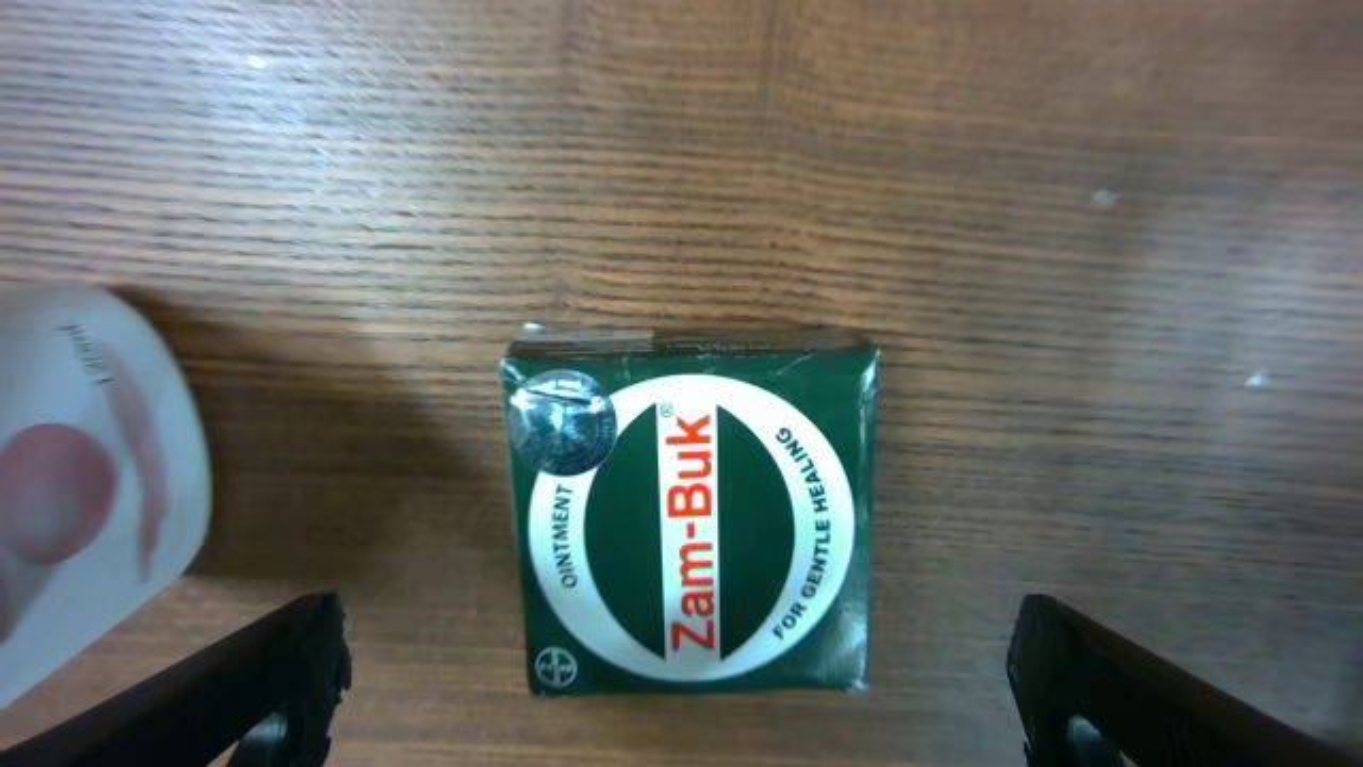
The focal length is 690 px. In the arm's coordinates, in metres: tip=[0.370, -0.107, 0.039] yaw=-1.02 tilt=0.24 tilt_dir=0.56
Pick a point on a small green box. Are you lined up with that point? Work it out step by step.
Small green box: pixel (693, 437)
Where the gripper would land: (678, 553)
Error right in the picture: about 0.002 m
Error up in the picture: about 0.021 m
Picture right, in the arm's axes = (cos(yaw), sin(yaw)) = (cos(-1.02), sin(-1.02)) = (0.523, -0.852)
Picture up, in the arm's axes = (-sin(yaw), cos(yaw)) = (0.852, 0.523)
Move = error right * picture right + error up * picture up = 0.002 * (0.523, -0.852) + 0.021 * (0.852, 0.523) = (0.019, 0.009) m
New position = tip + move = (0.370, -0.107) + (0.019, 0.009) = (0.389, -0.098) m
Length of the move = sqrt(0.019^2 + 0.009^2) = 0.021 m
Lined up (within 0.02 m)? 0.021 >= 0.02, so no
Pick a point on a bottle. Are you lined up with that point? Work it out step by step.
Bottle: pixel (107, 497)
Where the gripper would land: (678, 553)
Error right in the picture: about -0.095 m
Error up in the picture: about 0.010 m
Picture right, in the arm's axes = (cos(yaw), sin(yaw)) = (cos(-1.02), sin(-1.02)) = (0.523, -0.852)
Picture up, in the arm's axes = (-sin(yaw), cos(yaw)) = (0.852, 0.523)
Move = error right * picture right + error up * picture up = -0.095 * (0.523, -0.852) + 0.010 * (0.852, 0.523) = (-0.041, 0.086) m
New position = tip + move = (0.370, -0.107) + (-0.041, 0.086) = (0.329, -0.021) m
Length of the move = sqrt((-0.041)^2 + 0.086^2) = 0.095 m
Lined up (within 0.02 m)? 0.095 >= 0.02, so no
